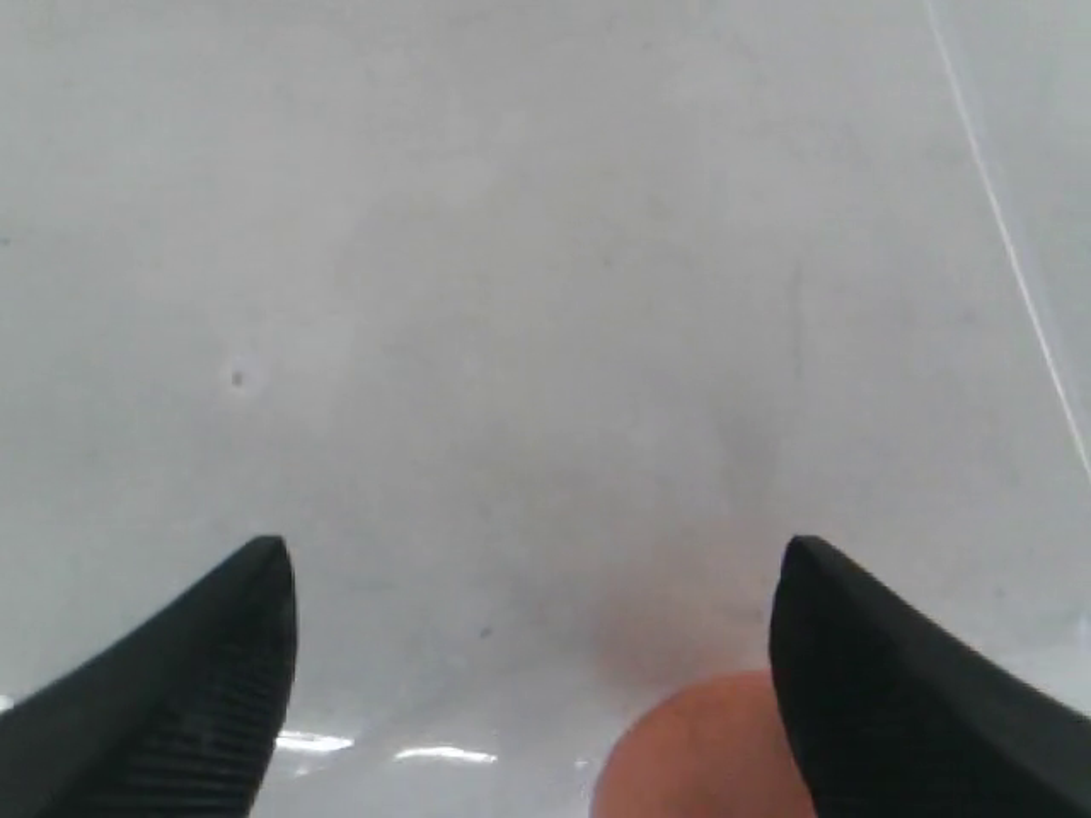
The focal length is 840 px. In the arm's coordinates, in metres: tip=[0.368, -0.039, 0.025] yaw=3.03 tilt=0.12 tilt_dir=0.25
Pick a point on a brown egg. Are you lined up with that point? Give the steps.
Brown egg: pixel (706, 757)
Spot straight below the gripper: (559, 477)
Error right in the picture ≈ 0.026 m
Error up in the picture ≈ -0.023 m
Picture right, in the arm's axes = (cos(yaw), sin(yaw)) = (cos(3.03), sin(3.03)) = (-0.994, 0.111)
Picture up, in the arm's axes = (-sin(yaw), cos(yaw)) = (-0.111, -0.994)
Move = error right × picture right + error up × picture up = 0.026 × (-0.994, 0.111) + (-0.023) × (-0.111, -0.994) = (-0.023, 0.026) m
New position = tip + move = (0.368, -0.039) + (-0.023, 0.026) = (0.345, -0.013) m
Length of the move = √((-0.023)² + 0.026²) = 0.035 m
Lined up (within 0.02 m)? 0.035 ≥ 0.02, so no
